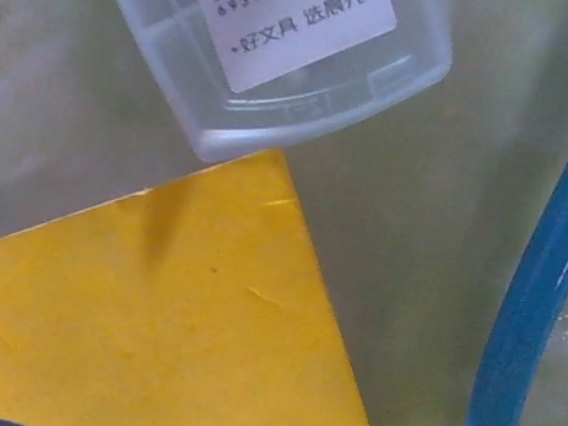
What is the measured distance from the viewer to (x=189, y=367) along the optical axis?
0.305ft

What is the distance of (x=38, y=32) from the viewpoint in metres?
0.10

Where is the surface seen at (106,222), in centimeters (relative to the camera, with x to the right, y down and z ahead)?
(-2.9, 0.2, 9.0)

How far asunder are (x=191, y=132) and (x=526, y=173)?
5.5 centimetres

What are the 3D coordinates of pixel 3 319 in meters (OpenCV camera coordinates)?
(-0.050, 0.019, 0.095)

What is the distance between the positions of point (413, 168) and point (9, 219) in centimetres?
7.7

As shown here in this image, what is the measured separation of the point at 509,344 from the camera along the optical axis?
9.3 centimetres

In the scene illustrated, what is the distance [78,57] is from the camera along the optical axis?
101 mm

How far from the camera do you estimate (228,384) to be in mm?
93

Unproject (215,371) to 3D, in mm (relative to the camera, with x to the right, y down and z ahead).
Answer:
(-12, 27, 93)

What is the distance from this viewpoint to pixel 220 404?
9.3 cm

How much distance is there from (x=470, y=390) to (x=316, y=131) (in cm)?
5.5

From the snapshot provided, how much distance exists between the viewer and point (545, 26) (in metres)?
0.09

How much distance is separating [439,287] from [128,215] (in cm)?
5.5

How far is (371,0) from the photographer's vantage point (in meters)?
0.08

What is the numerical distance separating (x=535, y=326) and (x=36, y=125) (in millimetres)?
94

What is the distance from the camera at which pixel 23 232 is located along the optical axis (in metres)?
0.09

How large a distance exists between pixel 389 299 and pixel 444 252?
0.01 metres
